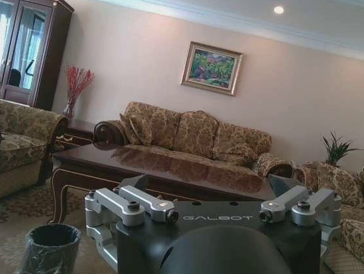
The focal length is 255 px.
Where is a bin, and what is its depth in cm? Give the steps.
Position in the image: (49, 249)
Endpoints: (26, 246), (75, 257)
Size in the image = √((75 − 26)² + (257 − 246)²) = 50 px
Actual size ≈ 22.0 cm
Distance = focal length × actual size / size in the image = 255 × 22.0 / 50 = 112.2 cm
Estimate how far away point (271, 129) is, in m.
3.743
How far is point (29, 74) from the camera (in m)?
3.389
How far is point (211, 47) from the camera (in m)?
3.715
